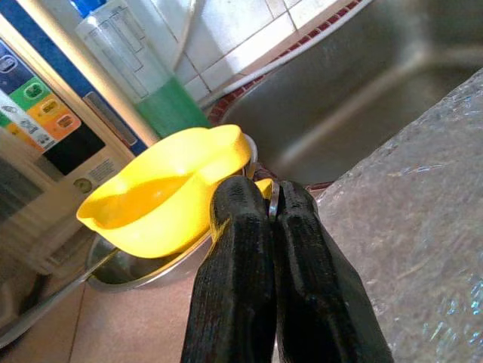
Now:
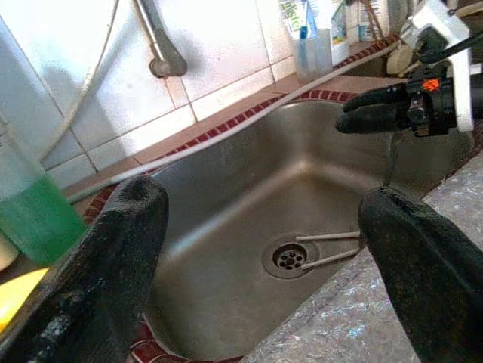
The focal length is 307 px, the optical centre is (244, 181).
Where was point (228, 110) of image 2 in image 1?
[328, 9]
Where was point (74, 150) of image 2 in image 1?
[190, 73]
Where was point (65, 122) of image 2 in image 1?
[180, 47]
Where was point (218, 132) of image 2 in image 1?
[320, 31]
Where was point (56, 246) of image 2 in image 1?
hidden
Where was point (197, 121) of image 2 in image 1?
[296, 29]
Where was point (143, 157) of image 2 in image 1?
[248, 70]
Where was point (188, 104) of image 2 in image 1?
[286, 12]
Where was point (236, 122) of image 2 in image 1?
[338, 17]
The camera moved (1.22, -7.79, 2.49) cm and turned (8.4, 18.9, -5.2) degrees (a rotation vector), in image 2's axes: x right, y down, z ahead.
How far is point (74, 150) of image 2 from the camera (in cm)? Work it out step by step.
In image 1: (190, 73)
Lens distortion: small
Without the rotation = (190, 73) rotated by (-8.4, -18.9, 5.2) degrees = (89, 103)
Parallax in y = 103 - 150 = -47 px
Pixels from centre = 103 - 181 = -78 px
Depth = (focal length · move down - pixels from centre · move ahead) / parallax = (307 · (-7.79) - (-78) · 2.49) / (-47) = (-2391.53 - (-194.22)) / (-47) = -2197.31 / (-47) = 46.8 cm
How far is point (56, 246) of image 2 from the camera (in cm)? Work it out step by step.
In image 1: hidden, so can't triangulate
Depth ≈ 30.7 cm
